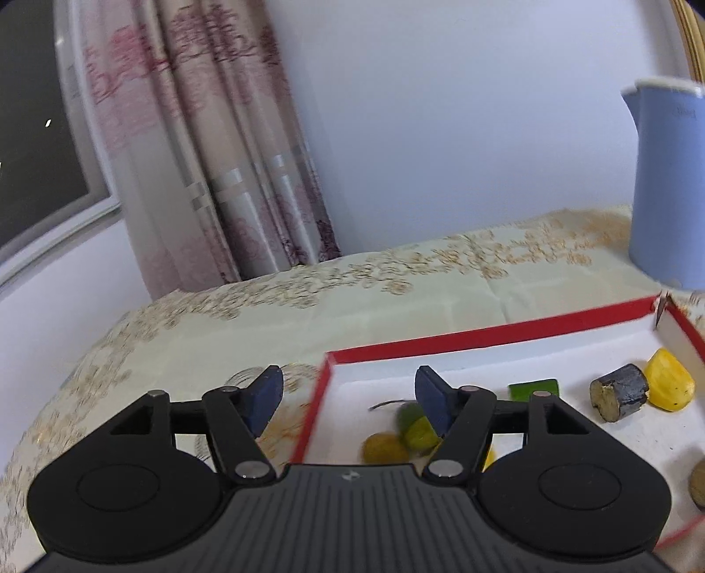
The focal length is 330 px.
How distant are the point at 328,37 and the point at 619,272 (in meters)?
1.095

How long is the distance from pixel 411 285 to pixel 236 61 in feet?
2.884

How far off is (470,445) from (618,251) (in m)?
0.420

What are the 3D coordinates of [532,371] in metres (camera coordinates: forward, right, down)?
(0.224, 0.142, 0.061)

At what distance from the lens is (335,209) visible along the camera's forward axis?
49.05 inches

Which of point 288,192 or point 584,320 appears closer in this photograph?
point 584,320

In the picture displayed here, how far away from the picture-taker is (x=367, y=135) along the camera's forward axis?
3.374ft

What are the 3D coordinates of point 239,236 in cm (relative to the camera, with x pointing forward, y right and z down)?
(83.3, -29.4, -14.8)

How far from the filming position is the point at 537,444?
0.062 m

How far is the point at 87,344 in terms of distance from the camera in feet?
2.213

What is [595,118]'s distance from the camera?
658mm

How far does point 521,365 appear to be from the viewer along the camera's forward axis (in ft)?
0.770

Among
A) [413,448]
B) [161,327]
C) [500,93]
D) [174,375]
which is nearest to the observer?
[413,448]

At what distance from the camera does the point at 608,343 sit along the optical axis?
0.213m

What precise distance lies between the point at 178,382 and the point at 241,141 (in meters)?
0.697

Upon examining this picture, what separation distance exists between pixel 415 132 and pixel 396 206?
0.905 ft

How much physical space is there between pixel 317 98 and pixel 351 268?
34.10 inches

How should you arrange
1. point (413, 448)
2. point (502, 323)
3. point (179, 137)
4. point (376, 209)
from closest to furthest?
1. point (413, 448)
2. point (502, 323)
3. point (179, 137)
4. point (376, 209)

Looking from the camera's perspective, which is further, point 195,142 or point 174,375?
point 195,142

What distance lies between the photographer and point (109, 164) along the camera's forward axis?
639mm

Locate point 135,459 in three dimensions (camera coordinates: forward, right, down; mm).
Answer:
(56, -48, 37)

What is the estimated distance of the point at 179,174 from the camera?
699 millimetres

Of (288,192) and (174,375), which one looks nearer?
(174,375)
